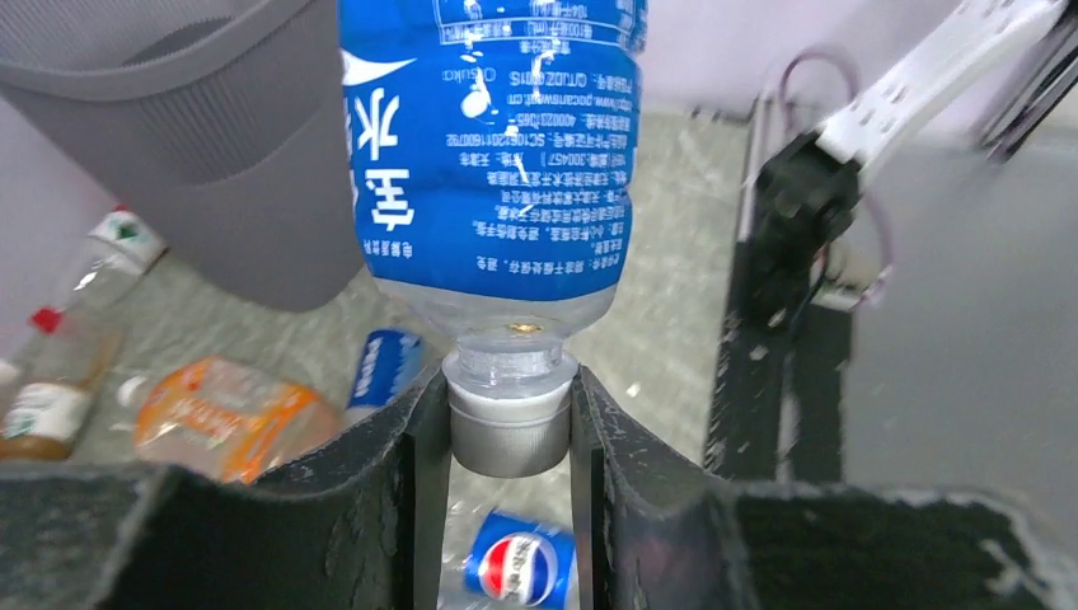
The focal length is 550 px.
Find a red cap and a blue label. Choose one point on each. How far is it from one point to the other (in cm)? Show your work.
Red cap: at (46, 318), depth ≈ 54.1 cm
Blue label: at (492, 85), depth ≈ 9.0 cm
Gap in the image plane ≈ 48.5 cm
Depth gap = 54.1 - 9.0 = 45.1 cm
Straight-line distance = √(gap in the image plane² + depth gap²) = √(48.5² + 45.1²) = 66.2 cm
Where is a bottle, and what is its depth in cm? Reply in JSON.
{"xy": [80, 346], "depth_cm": 53.1}
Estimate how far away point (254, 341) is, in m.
0.57
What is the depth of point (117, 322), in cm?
58.6
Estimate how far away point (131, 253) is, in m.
0.60
